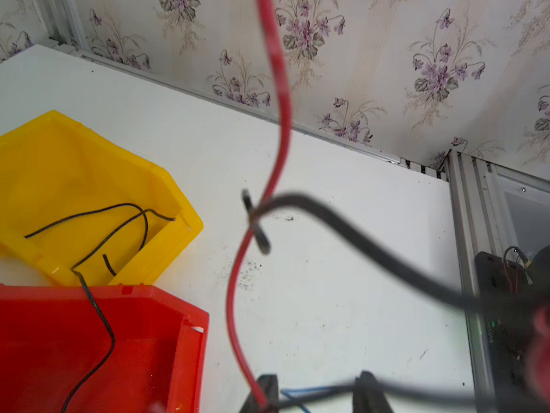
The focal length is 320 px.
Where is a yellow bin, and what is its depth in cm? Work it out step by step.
Location: (49, 173)
Endpoints: (25, 261), (95, 133)
Size in the image = sqrt((95 - 25)**2 + (261 - 133)**2) = 146 px
Actual size ~ 13.4 cm
Distance = focal length * actual size / size in the image = 320 * 13.4 / 146 = 29.4 cm
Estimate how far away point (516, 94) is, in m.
0.524
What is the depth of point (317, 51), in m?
0.534
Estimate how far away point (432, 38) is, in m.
0.493
